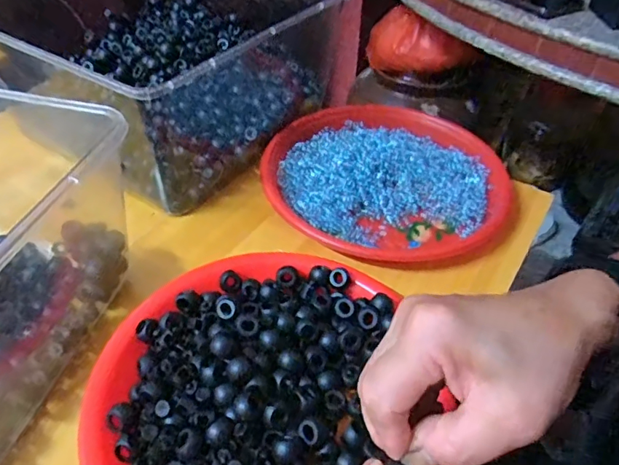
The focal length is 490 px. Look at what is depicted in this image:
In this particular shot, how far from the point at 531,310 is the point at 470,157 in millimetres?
328

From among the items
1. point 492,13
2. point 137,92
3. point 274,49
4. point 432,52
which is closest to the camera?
point 137,92

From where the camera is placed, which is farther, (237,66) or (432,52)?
(432,52)

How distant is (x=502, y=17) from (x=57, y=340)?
65.8cm

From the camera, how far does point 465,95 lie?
1048 mm

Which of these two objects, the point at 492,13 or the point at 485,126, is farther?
the point at 485,126

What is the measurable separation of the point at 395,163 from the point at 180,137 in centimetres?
21.9

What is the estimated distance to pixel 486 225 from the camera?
0.464 m

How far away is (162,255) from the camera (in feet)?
1.416

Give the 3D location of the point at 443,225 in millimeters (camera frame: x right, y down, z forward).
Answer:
(128, -7, 466)

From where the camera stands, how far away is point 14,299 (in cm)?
37.4

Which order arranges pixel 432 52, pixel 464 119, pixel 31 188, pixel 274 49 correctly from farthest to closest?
pixel 464 119 → pixel 432 52 → pixel 274 49 → pixel 31 188

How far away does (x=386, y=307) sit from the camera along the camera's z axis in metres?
0.354

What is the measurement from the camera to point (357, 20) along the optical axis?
1.174 metres

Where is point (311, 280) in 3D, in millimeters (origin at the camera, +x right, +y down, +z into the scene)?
(1, 37, 378)

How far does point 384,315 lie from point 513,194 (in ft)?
0.746

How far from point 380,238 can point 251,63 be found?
0.852ft

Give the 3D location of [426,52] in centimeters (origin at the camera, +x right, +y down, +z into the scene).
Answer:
(22.6, -34.8, 94.6)

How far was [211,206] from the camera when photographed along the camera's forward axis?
1.574 feet

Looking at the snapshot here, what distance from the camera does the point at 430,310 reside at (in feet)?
0.677

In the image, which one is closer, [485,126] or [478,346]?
[478,346]

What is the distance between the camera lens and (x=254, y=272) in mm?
393
